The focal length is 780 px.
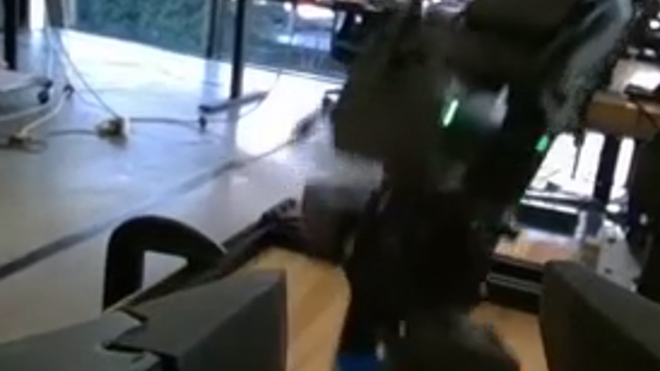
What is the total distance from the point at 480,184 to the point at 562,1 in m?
0.10

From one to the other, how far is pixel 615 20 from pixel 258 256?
0.41 meters

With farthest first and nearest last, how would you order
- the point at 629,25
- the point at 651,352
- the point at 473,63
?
the point at 629,25, the point at 473,63, the point at 651,352

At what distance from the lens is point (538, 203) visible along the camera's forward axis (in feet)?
9.60

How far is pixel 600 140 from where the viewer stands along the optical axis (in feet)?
10.60

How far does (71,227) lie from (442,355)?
2.55 meters

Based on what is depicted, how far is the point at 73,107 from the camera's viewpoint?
4.16 metres

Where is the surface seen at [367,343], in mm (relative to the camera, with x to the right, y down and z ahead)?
(21, 87, 435)

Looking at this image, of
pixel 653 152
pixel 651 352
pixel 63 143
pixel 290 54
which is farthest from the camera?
pixel 290 54

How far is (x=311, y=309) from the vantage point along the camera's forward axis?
63.0 centimetres

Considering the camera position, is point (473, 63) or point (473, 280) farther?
point (473, 280)

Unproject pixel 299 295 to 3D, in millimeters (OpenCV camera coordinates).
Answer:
(-24, 91, 650)

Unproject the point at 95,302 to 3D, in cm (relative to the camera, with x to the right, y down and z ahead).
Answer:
(-68.1, 33.9, 228.5)

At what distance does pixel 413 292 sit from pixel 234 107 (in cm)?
411.3

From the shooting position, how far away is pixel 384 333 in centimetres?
42.7

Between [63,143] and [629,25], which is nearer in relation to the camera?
[629,25]

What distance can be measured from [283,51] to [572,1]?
169.58 inches

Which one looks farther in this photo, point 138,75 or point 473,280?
point 138,75

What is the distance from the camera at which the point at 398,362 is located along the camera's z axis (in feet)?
1.39

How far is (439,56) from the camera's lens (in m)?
0.36

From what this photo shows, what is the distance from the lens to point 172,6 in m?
4.80

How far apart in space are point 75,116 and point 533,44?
389.4cm

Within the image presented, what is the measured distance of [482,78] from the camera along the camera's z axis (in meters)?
0.38
